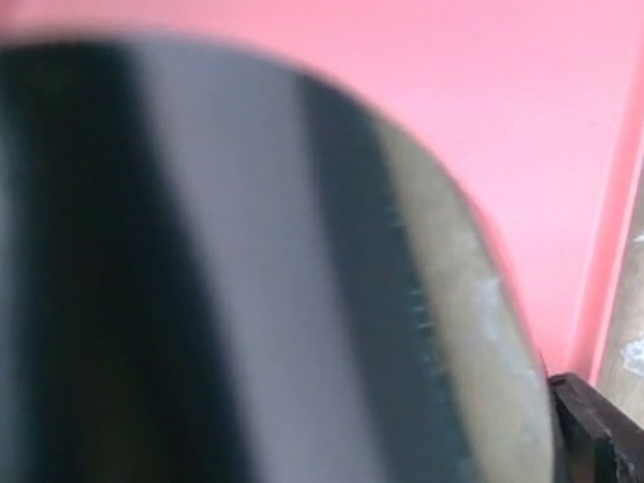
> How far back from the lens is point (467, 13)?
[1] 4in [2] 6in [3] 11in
3
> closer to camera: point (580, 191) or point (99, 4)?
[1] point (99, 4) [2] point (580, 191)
2
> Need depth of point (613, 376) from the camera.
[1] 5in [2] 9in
2
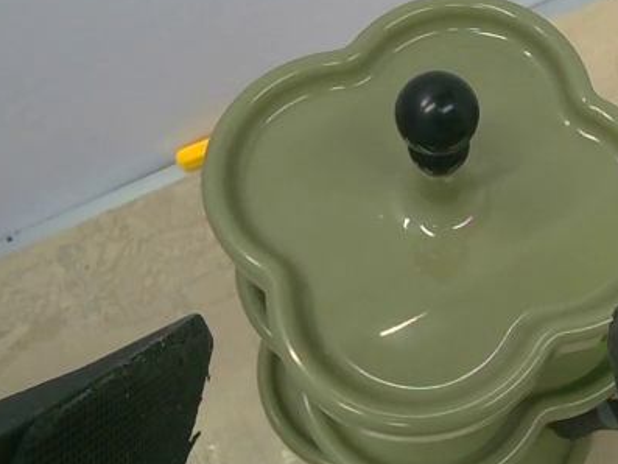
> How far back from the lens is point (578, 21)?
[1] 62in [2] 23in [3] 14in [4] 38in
2
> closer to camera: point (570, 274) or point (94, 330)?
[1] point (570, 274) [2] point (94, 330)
1
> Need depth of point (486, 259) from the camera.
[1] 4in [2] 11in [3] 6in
2
